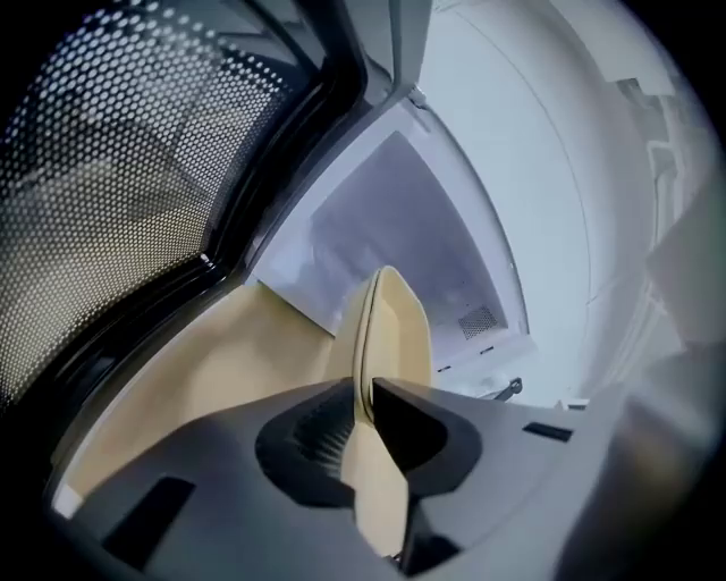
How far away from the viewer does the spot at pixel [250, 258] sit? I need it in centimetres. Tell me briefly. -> 14.2 cm.
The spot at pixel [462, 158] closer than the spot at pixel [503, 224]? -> Yes
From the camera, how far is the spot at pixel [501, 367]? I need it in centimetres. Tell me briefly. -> Approximately 23.2 cm.
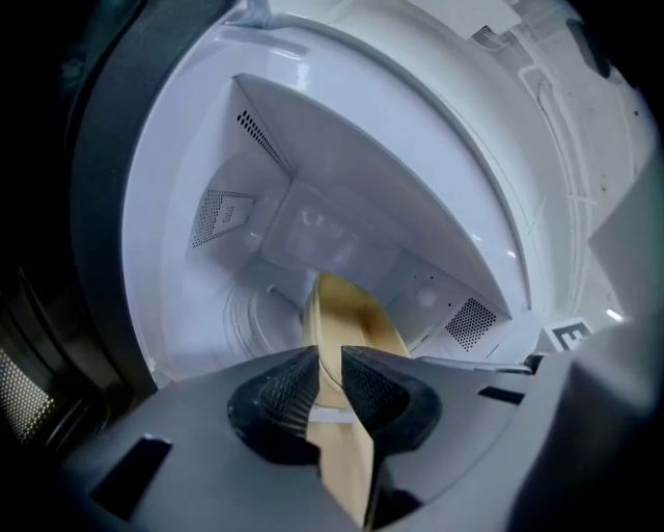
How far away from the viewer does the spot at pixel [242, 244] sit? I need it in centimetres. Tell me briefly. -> 25.1 cm.
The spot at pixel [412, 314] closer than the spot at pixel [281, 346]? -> No
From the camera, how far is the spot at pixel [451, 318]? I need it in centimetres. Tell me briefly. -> Approximately 19.7 cm.
